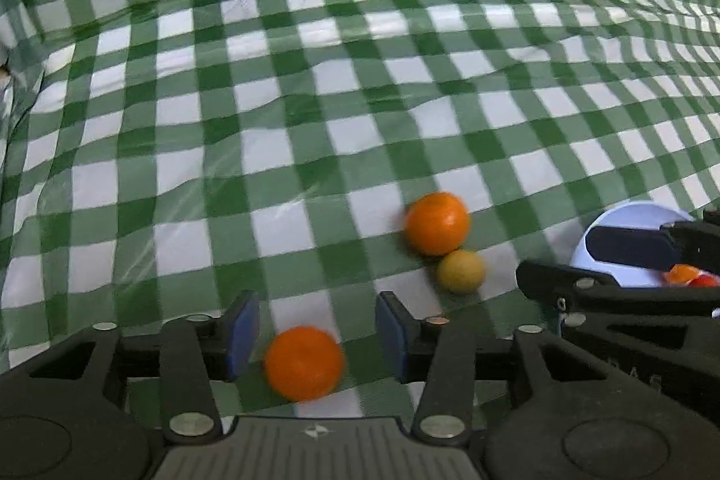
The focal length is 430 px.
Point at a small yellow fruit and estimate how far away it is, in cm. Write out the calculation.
Position in the image: (459, 270)
Edge pixels: (460, 249), (460, 294)
Apparent size = 294 − 249 = 45 px
Physical size ≈ 2.6 cm
Depth = focal length × physical size / apparent size = 430 × 2.6 / 45 = 24.8 cm
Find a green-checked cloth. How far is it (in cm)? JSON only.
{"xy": [273, 101], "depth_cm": 30.5}
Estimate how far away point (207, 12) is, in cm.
36.7
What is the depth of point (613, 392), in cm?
5.9
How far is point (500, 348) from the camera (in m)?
0.090
